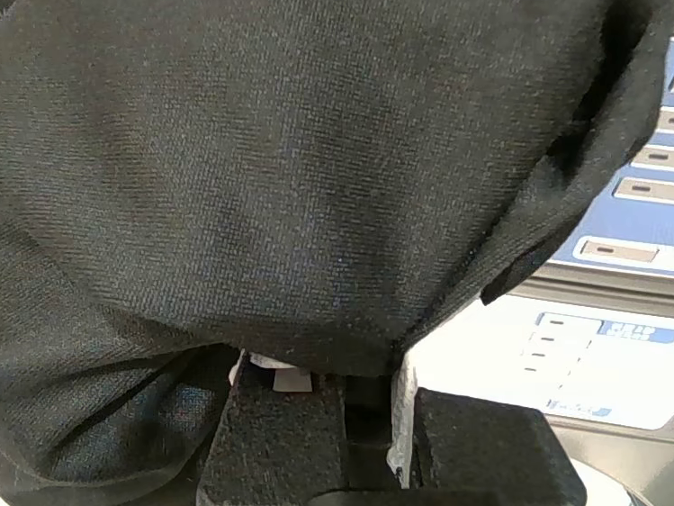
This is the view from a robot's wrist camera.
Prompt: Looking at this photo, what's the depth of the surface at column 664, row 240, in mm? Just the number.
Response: 233

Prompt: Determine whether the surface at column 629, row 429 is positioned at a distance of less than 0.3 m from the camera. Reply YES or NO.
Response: NO

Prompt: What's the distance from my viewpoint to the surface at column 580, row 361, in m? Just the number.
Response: 0.306

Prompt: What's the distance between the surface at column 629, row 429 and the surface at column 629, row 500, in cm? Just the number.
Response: 12.6

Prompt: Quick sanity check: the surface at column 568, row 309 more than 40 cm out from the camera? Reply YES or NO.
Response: NO

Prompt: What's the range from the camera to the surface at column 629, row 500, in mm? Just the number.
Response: 445

